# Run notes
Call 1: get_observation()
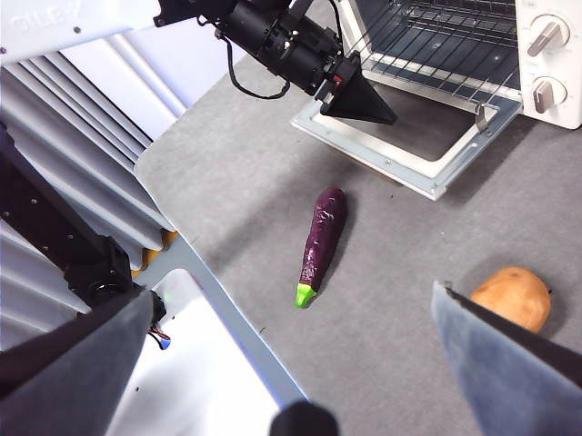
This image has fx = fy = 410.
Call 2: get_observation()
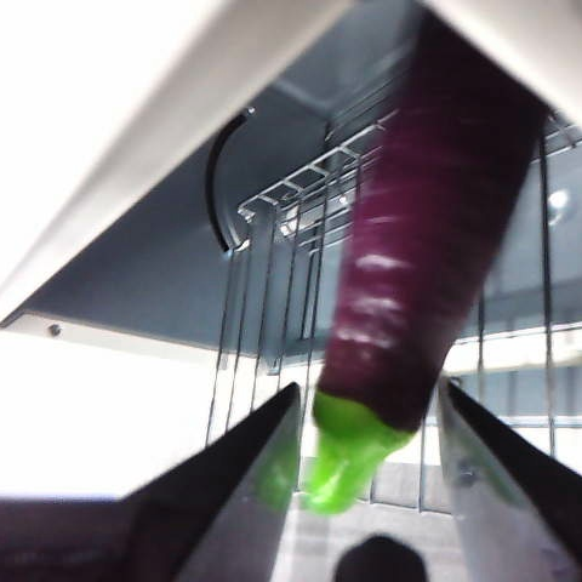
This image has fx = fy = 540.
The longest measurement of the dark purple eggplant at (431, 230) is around 0.103 m.
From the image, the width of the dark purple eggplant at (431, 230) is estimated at 0.031 m.
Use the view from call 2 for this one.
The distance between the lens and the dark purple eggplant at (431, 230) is 0.114 m.
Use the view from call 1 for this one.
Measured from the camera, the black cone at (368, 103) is 0.468 m away.
